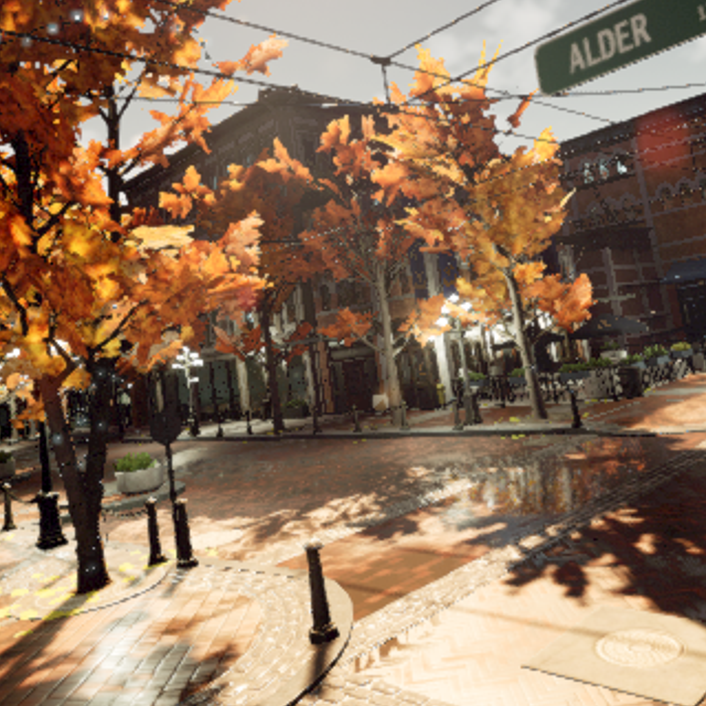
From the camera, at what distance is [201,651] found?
7241 mm

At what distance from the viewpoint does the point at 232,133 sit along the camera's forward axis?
32824 millimetres

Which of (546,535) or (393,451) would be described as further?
(393,451)

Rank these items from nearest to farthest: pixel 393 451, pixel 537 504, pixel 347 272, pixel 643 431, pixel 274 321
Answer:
pixel 537 504 → pixel 643 431 → pixel 393 451 → pixel 347 272 → pixel 274 321

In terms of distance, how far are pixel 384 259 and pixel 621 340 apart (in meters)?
15.6

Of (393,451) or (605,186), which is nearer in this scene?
(393,451)

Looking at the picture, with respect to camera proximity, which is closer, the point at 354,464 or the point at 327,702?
the point at 327,702

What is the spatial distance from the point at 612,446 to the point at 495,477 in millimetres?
2957

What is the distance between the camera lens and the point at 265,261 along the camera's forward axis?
2493 cm

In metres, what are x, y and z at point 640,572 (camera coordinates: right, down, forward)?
(2.95, 2.17, 7.55)

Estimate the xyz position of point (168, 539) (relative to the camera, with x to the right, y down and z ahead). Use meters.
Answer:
(-3.04, 2.98, 12.35)

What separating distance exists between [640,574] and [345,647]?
3085 mm

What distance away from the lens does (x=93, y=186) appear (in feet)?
27.0

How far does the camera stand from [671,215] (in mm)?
35109

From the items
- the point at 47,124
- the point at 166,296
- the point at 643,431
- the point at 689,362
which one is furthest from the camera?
the point at 689,362

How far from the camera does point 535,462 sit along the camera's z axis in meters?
14.2

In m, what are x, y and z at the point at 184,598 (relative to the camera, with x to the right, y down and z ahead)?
(-1.96, 2.79, 8.79)

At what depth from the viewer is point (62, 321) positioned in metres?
8.19

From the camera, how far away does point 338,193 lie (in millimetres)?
21580

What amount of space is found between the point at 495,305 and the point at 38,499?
1218cm

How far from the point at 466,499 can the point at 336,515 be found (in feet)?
7.12

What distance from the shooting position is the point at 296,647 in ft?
22.7

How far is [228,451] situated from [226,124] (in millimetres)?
16474
